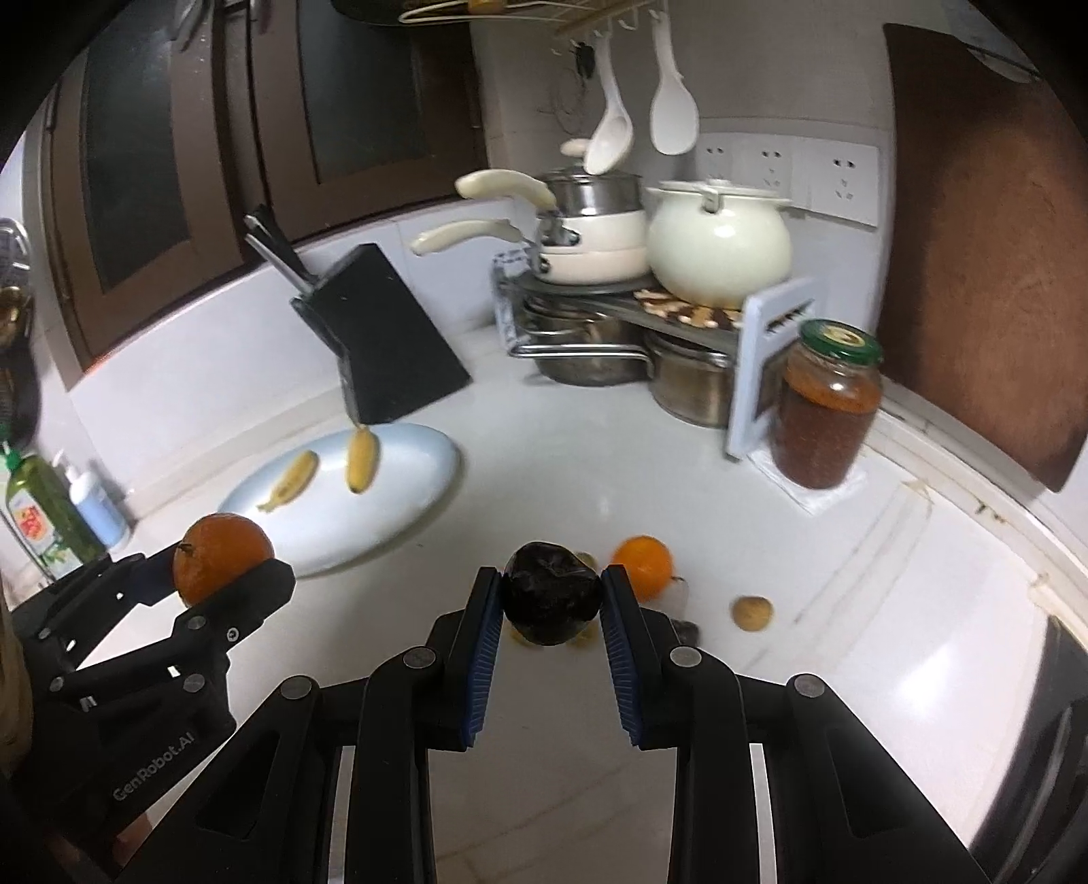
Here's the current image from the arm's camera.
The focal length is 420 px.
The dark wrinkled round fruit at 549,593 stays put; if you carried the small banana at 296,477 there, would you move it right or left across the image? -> Right.
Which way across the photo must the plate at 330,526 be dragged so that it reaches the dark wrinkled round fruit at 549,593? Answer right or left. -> Right.
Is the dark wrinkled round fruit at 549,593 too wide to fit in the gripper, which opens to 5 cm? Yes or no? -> No.
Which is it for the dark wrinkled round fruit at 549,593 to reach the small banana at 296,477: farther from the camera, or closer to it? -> Farther.
